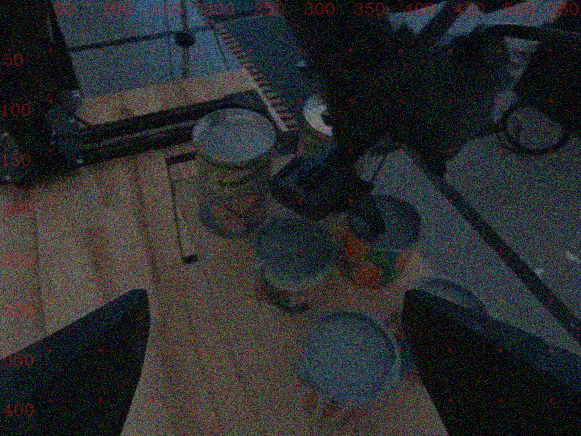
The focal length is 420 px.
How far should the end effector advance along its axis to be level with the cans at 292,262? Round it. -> About 19 cm, forward only.
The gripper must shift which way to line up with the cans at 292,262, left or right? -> Pretty sure it's right.
